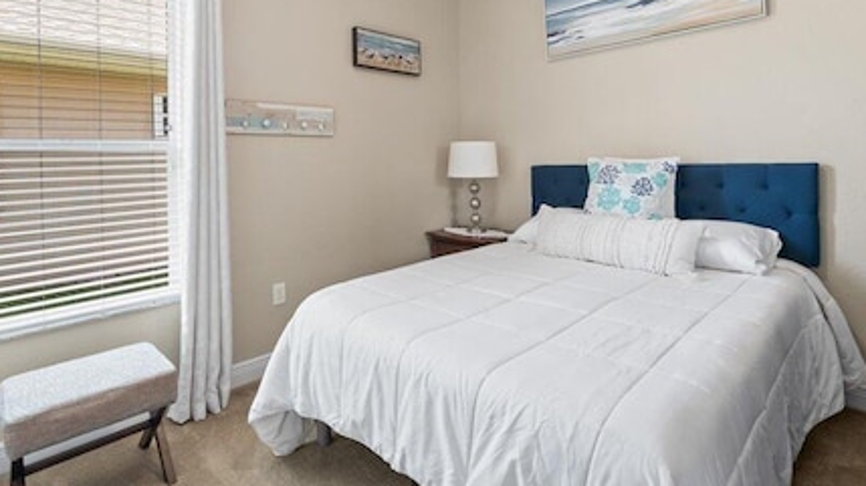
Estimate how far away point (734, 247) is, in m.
2.158
